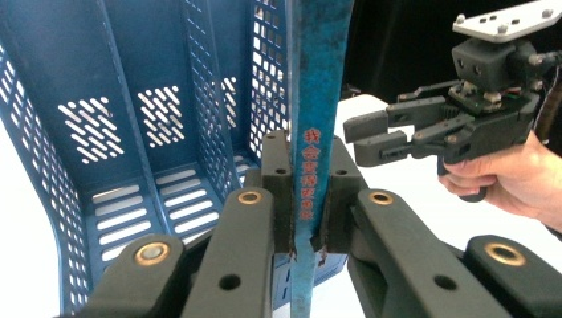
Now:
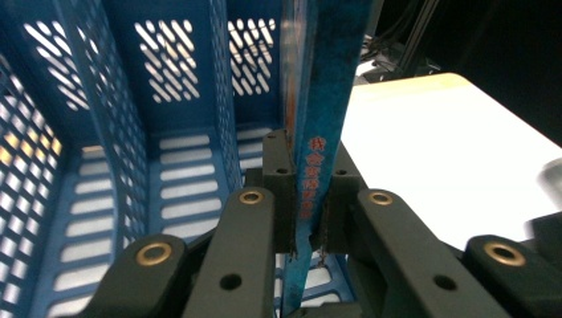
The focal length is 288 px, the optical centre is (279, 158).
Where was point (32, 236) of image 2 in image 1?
[84, 260]
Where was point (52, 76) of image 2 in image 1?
[73, 140]
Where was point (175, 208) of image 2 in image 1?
[184, 224]
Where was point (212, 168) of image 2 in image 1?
[204, 192]
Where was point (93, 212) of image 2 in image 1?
[119, 240]
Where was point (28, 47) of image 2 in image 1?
[59, 121]
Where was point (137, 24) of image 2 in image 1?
[139, 93]
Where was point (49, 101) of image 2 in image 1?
[69, 160]
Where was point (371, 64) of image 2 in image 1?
hidden
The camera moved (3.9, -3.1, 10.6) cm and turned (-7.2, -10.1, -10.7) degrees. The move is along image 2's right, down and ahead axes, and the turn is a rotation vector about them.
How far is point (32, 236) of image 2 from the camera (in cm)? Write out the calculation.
Match in image 1: (84, 260)
Lens distortion: small
With the camera's turn undone = (84, 260) rotated by (7.2, 10.1, 10.7) degrees = (144, 185)
Disparity in x = 144 − 32 = 112 px
Pixels from centre = 144 − 279 = -135 px
Depth = (focal length × move right − pixels from centre × move ahead) / disparity = (288 × 3.9 − (-135) × 10.6) / 112 = (1123.2 − (-1431)) / 112 = 2554.2 / 112 = 22.8 cm
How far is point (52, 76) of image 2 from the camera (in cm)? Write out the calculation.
Match in image 1: (73, 140)
Lens distortion: small
With the camera's turn undone = (73, 140) rotated by (7.2, 10.1, 10.7) degrees = (147, 76)
Disparity in x = 147 − 52 = 95 px
Pixels from centre = 147 − 279 = -132 px
Depth = (focal length × move right − pixels from centre × move ahead) / disparity = (288 × 3.9 − (-132) × 10.6) / 95 = (1123.2 − (-1399.2)) / 95 = 2522.4 / 95 = 26.6 cm
